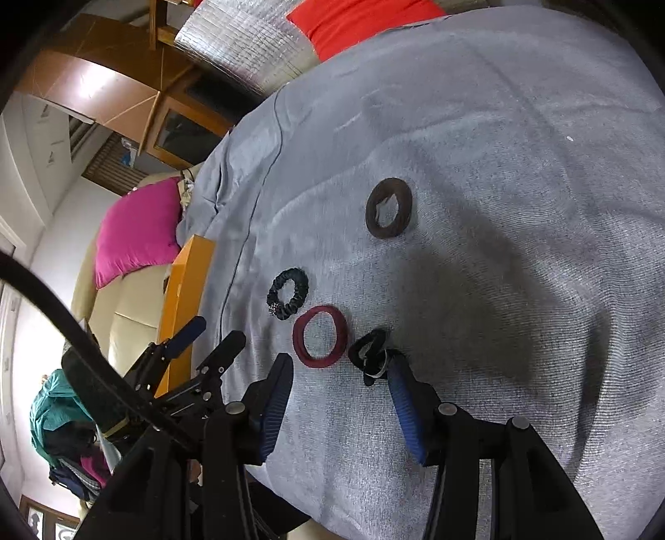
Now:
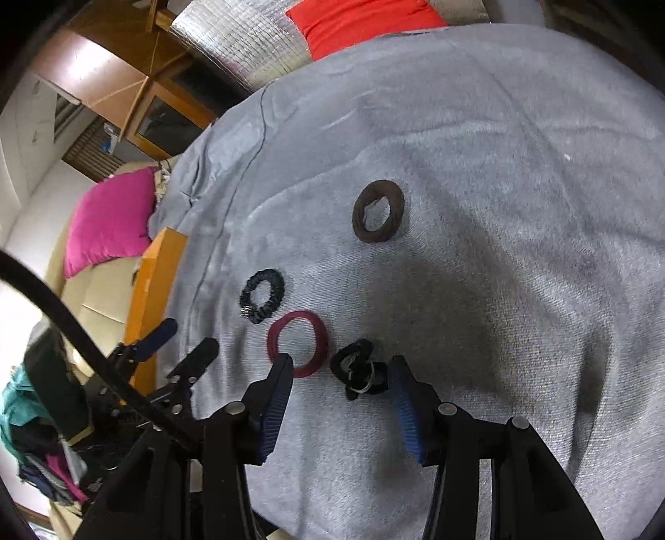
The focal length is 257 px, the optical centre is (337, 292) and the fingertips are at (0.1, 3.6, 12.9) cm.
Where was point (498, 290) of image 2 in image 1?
[500, 277]
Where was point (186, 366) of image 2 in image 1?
[215, 358]
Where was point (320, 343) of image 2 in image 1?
[340, 335]
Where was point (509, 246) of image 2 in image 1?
[512, 234]
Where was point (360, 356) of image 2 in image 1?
[374, 345]
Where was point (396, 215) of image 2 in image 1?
[404, 211]
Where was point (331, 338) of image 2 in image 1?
[350, 330]
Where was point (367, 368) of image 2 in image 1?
[381, 355]
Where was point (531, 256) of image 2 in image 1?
[534, 242]
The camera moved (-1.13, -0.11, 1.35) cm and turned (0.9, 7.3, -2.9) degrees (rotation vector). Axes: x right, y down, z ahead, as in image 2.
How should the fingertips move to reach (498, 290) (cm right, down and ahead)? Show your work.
Same point in image 1: (500, 277)
Lens distortion: large, but it has little effect on this depth
Without the rotation = (500, 277) rotated by (-0.9, -7.3, 2.9) degrees = (458, 289)
Parallax in x = 458 - 498 = -40 px
Pixels from centre = 458 - 337 = 121 px
Depth = (focal length · move right - pixels from centre · move ahead) / parallax = (257 · (-1.13) - 121 · 1.35) / (-40) = (-290.41 - 163.35) / (-40) = -453.76 / (-40) = 11.3 cm
Right of the camera ≈ 8.3 cm
Down from the camera ≈ -0.1 cm
From the fingertips = (right, down, depth) - fingertips = (8.3, -0.1, 11.3) - (0.1, 3.6, 12.9) = (8.2, -3.7, -1.6) cm
If I closed now, would that point be between the fingertips? no
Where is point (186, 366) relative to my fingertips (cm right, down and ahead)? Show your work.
Same point in image 1: (215, 358)
Lens distortion: too large to triangulate
Depth by eye ≈ 15.7 cm
Right of the camera ≈ -10.9 cm
Down from the camera ≈ 5.4 cm
From the fingertips = (right, down, depth) - fingertips = (-10.9, 5.4, 15.7) - (0.1, 3.6, 12.9) = (-11.0, 1.8, 2.8) cm
If I closed now, would that point be between the fingertips? no
